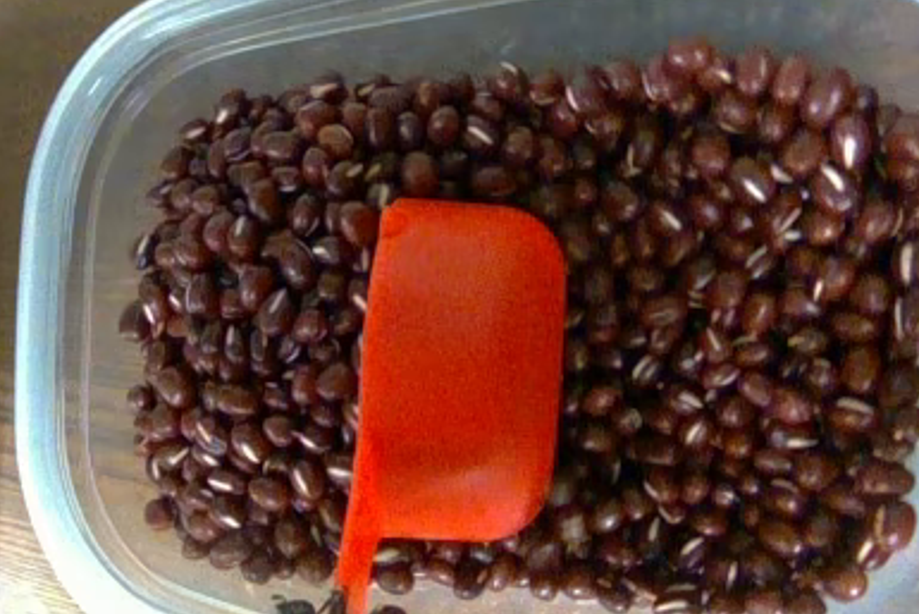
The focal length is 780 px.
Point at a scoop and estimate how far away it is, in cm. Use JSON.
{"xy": [466, 287], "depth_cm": 11.0}
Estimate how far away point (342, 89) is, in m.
0.141
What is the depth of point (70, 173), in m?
0.145
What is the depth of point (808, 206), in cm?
11.4
